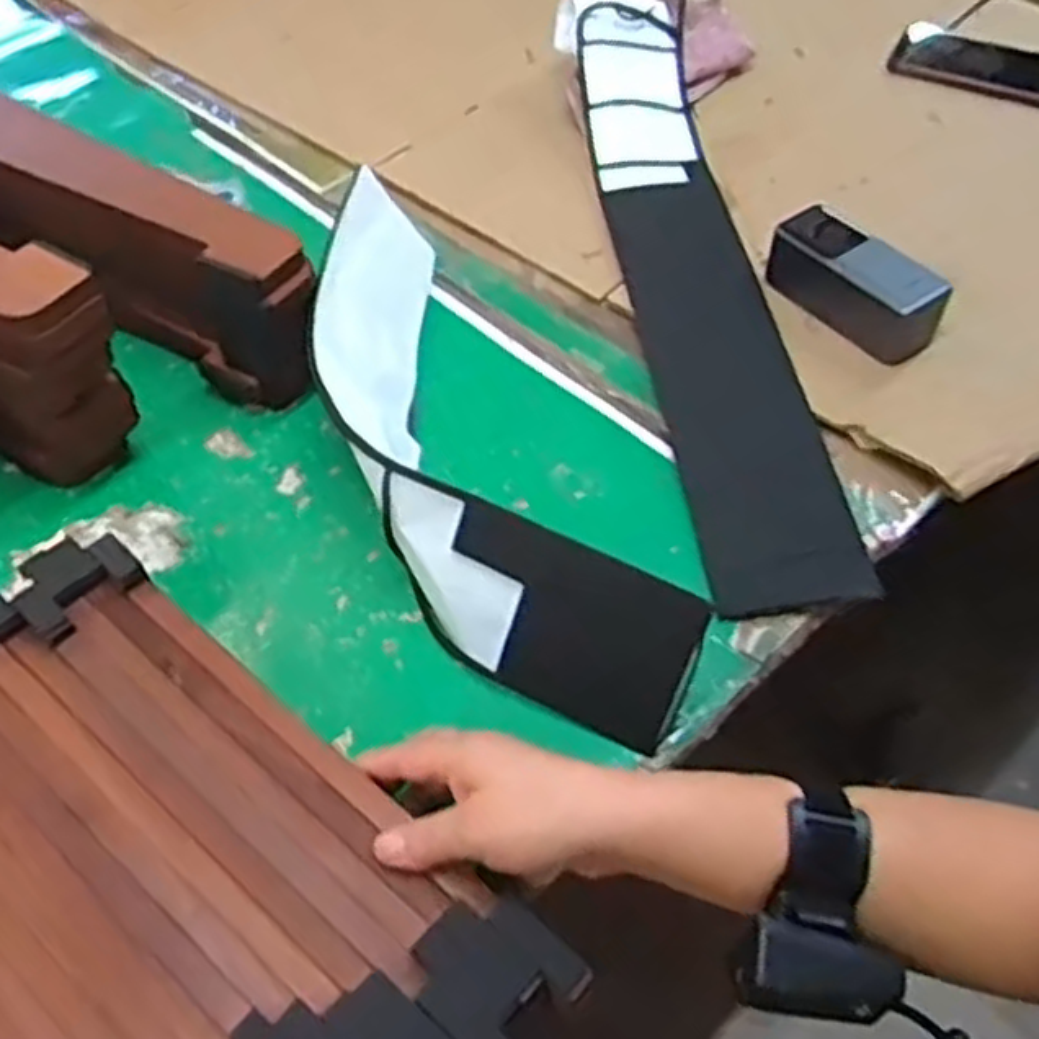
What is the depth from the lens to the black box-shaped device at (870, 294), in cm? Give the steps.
Edges: (771, 238), (935, 335)
Physical size parallel to the image plane: about 14.0 cm
Apparent size = sqrt((935 - 771)^2 + (335 - 238)^2) = 191 px
Focal length: about 1070 px
Distance from the camera = focal length * physical size / apparent size = 1070 * 14.0 / 191 = 78.4 cm
